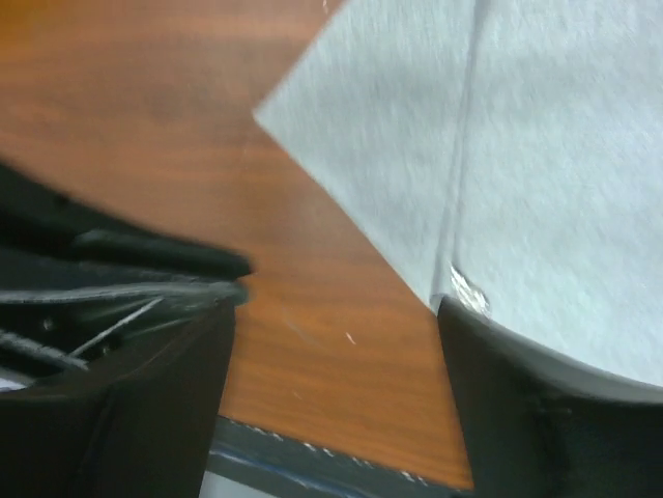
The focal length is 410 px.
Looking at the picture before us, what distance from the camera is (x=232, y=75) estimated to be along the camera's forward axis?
316 millimetres

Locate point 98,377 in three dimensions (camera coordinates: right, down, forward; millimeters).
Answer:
(-46, 23, 76)

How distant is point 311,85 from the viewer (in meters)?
0.296

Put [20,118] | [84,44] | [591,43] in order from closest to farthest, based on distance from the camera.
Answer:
1. [591,43]
2. [84,44]
3. [20,118]

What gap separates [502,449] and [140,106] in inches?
15.20

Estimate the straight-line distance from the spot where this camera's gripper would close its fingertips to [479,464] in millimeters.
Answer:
68

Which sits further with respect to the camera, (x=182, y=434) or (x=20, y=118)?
(x=20, y=118)

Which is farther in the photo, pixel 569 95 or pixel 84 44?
pixel 84 44

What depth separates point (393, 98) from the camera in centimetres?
27.9

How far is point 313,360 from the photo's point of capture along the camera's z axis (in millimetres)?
411

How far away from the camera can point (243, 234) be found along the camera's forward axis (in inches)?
14.82

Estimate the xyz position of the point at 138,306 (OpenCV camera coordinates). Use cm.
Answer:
(-8.5, 2.2, 17.1)

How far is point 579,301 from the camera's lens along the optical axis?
0.290 metres

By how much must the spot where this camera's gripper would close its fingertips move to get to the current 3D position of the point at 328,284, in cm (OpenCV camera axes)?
(-0.8, 0.8, 21.6)

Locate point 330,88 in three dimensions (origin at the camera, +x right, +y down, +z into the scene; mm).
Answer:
(-6, -119, 291)

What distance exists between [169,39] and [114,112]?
96 millimetres

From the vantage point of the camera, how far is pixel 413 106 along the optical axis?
10.89 inches

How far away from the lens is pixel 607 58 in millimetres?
229

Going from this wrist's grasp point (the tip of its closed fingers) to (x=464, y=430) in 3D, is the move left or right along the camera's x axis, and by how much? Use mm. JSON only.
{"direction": "right", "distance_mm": 38}

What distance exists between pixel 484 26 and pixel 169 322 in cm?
24.3

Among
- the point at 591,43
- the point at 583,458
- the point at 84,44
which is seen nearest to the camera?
the point at 583,458

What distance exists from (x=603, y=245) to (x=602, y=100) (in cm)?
9.3

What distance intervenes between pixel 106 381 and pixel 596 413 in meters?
0.080

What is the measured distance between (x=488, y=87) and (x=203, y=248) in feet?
0.658

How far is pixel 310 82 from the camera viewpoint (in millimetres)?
295

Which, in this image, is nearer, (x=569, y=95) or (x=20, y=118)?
(x=569, y=95)

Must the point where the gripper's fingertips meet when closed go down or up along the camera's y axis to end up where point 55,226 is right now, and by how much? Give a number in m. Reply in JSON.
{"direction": "up", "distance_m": 0.029}
